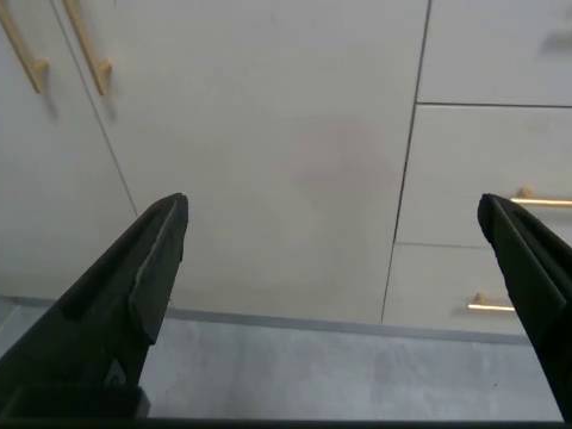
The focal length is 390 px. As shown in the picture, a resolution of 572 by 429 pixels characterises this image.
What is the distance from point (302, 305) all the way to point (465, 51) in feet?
1.46

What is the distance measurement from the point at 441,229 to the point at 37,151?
21.46 inches

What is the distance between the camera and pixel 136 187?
54.2 cm

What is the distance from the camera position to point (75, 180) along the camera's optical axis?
55.4cm

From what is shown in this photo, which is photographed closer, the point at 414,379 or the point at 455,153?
the point at 455,153

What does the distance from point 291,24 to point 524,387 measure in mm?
692

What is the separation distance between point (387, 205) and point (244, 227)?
200 millimetres

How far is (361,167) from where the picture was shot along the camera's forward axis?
46.3 cm

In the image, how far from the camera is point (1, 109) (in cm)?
49.5

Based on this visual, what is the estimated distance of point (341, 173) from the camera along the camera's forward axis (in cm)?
47.3

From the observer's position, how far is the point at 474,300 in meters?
0.58

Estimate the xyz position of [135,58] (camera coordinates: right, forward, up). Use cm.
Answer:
(-16.0, 42.4, 16.7)

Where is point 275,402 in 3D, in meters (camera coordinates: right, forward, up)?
(-0.017, 0.697, -0.336)

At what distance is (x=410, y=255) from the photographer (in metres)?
0.54

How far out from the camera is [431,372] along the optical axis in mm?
681

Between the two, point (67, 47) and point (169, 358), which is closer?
point (67, 47)

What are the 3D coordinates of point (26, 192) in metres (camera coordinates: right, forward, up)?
(-0.376, 0.584, 0.032)

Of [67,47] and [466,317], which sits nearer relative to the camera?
[67,47]

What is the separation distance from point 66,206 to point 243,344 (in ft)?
1.31

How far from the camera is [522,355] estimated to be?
2.232 feet

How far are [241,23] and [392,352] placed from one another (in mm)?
604
